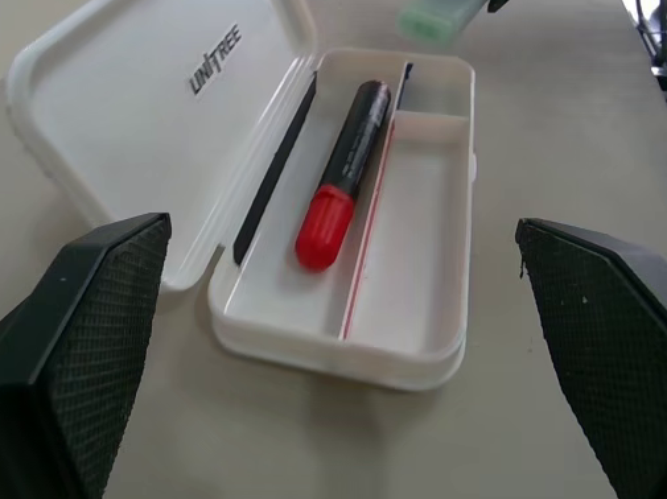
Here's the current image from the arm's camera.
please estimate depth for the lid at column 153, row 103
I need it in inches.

6 in

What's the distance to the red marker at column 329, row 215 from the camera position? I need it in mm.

179 mm

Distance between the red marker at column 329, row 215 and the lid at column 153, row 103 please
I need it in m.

0.07 m

